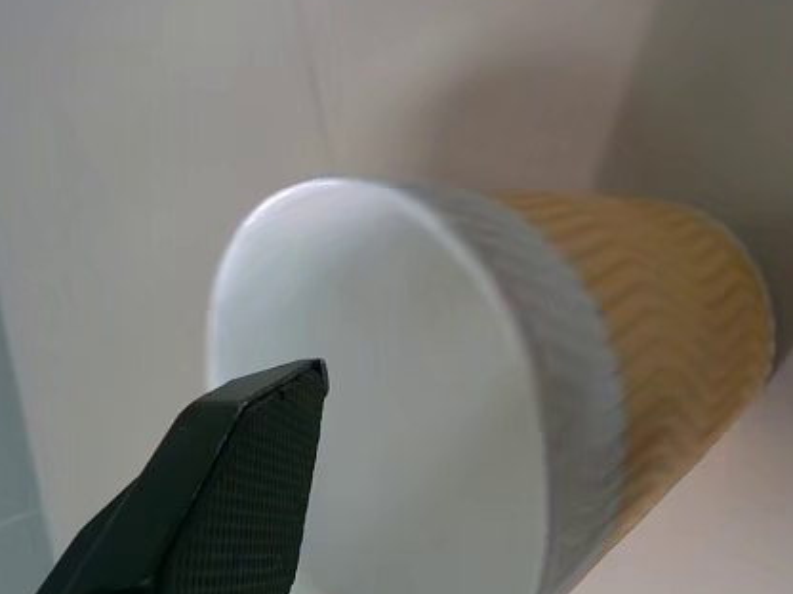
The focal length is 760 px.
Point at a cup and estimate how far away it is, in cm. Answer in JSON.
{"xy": [542, 355], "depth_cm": 9.2}
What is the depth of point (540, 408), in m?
0.091
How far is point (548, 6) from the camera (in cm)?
19.9
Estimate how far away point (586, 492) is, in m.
0.102
